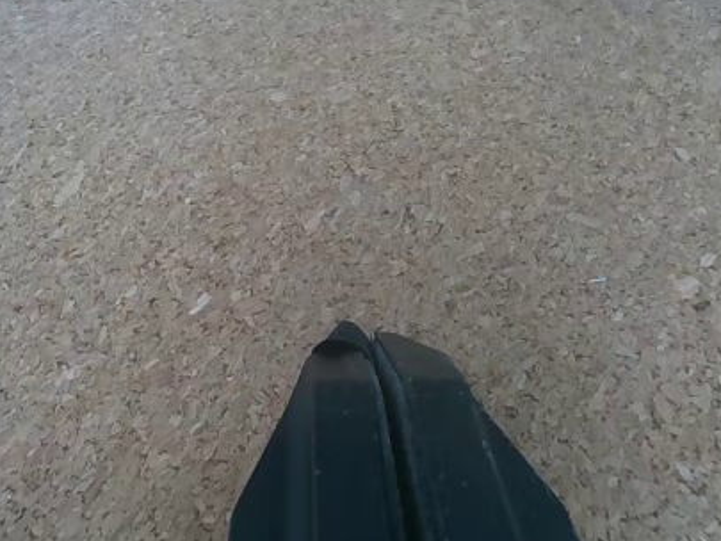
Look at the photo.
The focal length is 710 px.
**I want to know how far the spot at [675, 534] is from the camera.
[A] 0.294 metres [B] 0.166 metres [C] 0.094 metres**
[C] 0.094 metres

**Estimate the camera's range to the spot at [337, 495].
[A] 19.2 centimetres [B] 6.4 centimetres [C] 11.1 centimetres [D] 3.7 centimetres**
[B] 6.4 centimetres

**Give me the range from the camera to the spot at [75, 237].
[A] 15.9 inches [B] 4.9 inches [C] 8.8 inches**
[B] 4.9 inches

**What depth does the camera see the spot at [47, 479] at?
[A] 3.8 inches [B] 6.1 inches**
[A] 3.8 inches

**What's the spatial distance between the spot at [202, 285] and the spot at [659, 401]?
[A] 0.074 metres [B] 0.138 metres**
[A] 0.074 metres

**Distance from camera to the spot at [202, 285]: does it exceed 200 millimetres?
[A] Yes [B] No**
[B] No

